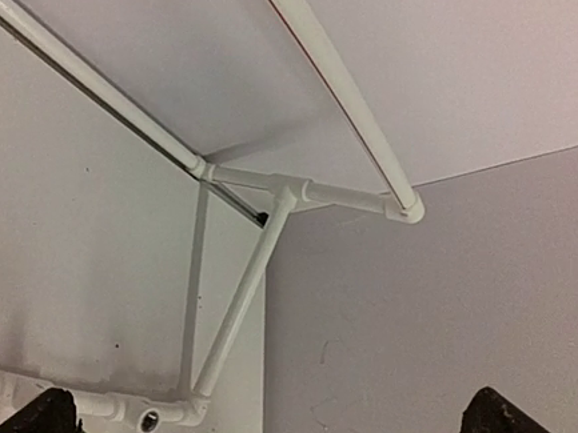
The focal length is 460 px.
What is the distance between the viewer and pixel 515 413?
8.2 cm

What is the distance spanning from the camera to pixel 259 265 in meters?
0.64

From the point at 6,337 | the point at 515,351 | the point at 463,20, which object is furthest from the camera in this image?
the point at 515,351

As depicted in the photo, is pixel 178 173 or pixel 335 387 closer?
pixel 178 173

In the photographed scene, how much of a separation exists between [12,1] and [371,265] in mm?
736

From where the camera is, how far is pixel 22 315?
0.41 meters

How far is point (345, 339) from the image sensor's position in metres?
0.82

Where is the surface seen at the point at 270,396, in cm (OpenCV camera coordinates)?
(-3.4, 34.8, 83.3)

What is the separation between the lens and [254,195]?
87.6cm

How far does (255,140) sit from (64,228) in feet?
1.16

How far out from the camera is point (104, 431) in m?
0.47

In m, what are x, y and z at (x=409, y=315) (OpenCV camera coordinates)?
(0.216, 0.179, 0.788)

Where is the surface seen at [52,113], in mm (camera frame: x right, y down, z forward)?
(-288, -122, 492)

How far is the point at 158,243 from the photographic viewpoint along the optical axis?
0.64m

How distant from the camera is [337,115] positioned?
0.68 m

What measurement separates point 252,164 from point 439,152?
0.33 metres

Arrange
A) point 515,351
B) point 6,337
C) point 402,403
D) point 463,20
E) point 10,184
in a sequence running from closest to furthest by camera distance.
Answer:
point 6,337, point 10,184, point 463,20, point 515,351, point 402,403

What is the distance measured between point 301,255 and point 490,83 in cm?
50.5

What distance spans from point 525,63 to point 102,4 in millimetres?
575

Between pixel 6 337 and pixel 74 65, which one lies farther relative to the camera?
pixel 74 65

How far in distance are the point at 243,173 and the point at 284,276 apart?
28.6 cm

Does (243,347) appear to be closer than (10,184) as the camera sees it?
No

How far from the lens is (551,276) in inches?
27.40
